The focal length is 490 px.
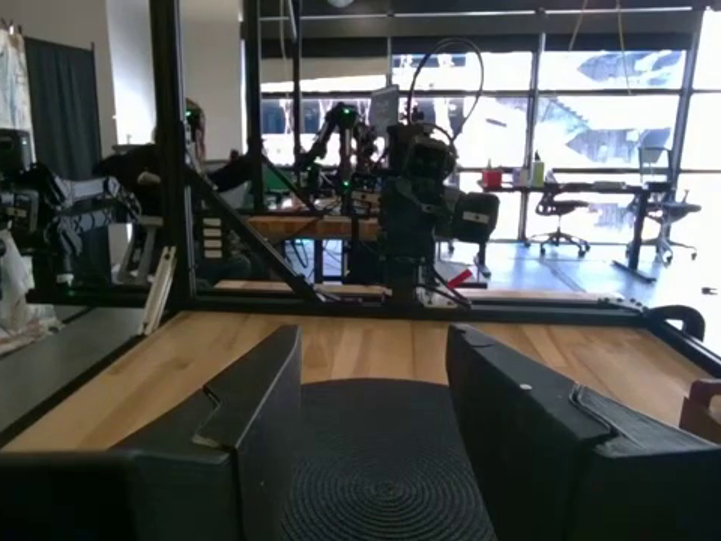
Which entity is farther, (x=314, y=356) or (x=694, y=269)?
(x=694, y=269)

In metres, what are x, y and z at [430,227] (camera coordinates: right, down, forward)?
(0.087, -0.054, 0.625)

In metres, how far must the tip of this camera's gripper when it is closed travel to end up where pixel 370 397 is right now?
0.424

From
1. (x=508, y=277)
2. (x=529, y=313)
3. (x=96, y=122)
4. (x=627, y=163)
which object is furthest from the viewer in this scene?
(x=627, y=163)

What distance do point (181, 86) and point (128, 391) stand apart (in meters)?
0.440

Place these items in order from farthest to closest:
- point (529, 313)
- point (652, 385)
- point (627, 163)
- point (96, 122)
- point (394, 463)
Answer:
point (627, 163)
point (96, 122)
point (529, 313)
point (652, 385)
point (394, 463)

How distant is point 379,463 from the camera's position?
408 millimetres

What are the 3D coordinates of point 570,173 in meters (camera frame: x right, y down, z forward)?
(1.799, -0.836, 4.295)

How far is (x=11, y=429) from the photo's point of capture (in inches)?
17.02

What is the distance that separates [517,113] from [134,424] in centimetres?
432.4

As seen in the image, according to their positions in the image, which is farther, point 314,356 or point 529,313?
point 529,313

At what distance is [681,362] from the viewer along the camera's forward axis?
0.627 m

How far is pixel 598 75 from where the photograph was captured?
4079mm

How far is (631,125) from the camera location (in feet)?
13.645

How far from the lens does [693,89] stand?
4003mm

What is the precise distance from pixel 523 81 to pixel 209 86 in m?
2.563

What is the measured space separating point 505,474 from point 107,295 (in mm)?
843

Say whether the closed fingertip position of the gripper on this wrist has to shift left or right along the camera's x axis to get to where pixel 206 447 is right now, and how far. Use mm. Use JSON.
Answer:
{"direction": "left", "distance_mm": 24}

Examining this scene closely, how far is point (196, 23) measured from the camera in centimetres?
315.6

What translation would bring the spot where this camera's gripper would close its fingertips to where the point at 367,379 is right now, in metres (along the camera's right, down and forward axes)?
(0.002, 0.106, 0.452)

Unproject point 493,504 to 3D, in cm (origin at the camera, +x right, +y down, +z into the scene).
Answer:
(2.3, 4.1, 8.7)

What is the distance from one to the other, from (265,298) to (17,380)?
35.9 cm

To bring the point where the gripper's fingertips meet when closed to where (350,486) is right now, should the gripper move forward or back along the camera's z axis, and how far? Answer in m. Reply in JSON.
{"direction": "forward", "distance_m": 0.269}

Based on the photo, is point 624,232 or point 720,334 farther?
point 624,232

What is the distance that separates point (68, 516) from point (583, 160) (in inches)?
186.90

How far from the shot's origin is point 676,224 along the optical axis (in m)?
4.289

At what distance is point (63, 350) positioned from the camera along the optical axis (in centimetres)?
62.2
